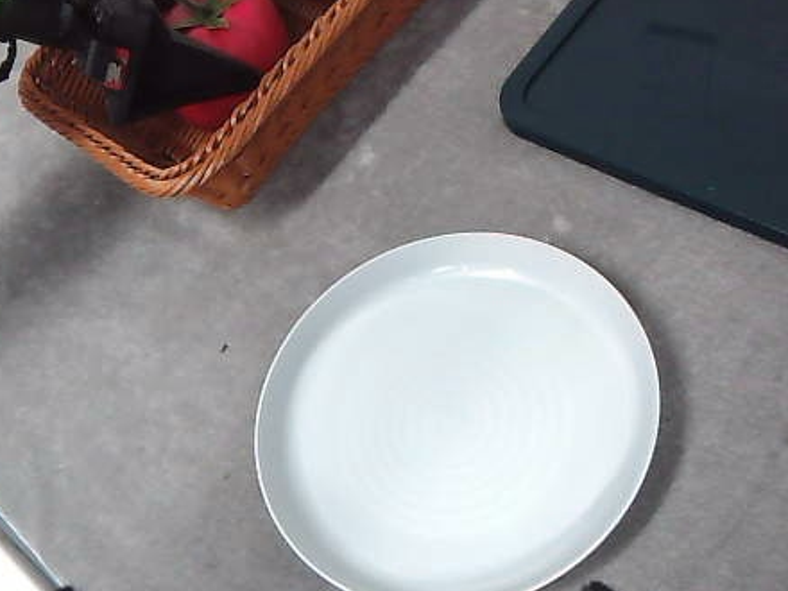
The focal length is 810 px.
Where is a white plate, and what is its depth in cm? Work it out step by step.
Position in the image: (457, 411)
Opposite edges: (271, 515), (641, 330)
Size in the image = √((641 - 271)² + (515 - 330)²) = 414 px
Physical size ≈ 18.4 cm
Distance = focal length · physical size / size in the image = 810 · 18.4 / 414 = 36.0 cm
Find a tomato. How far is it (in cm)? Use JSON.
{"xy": [239, 24], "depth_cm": 44.1}
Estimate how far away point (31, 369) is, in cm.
49.8
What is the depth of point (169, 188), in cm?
42.3
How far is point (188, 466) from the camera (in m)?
0.43
